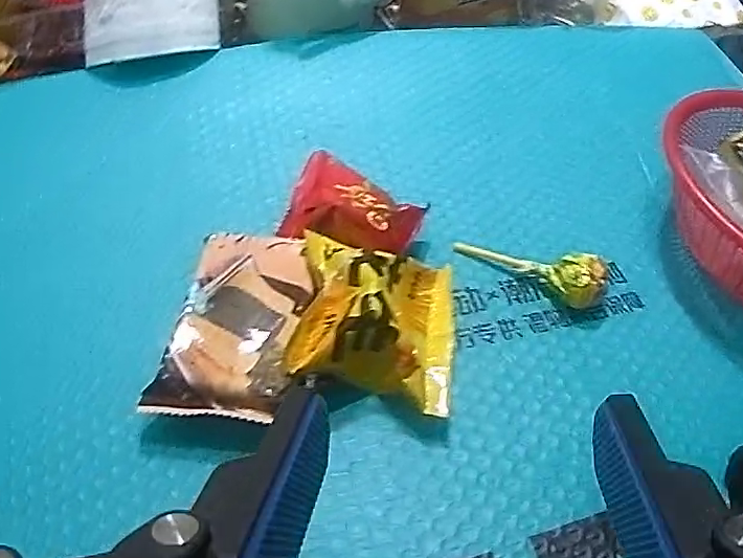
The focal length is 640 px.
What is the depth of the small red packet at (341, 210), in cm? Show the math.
Actual size ≈ 6.2 cm
Opposite edges: (293, 189), (411, 241)
Apparent size = sqrt((411 - 293)^2 + (241 - 189)^2) = 129 px
Depth = focal length * actual size / apparent size = 640 * 6.2 / 129 = 30.8 cm
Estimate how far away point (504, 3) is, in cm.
47.1
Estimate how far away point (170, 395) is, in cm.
22.2
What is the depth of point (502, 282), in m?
0.315
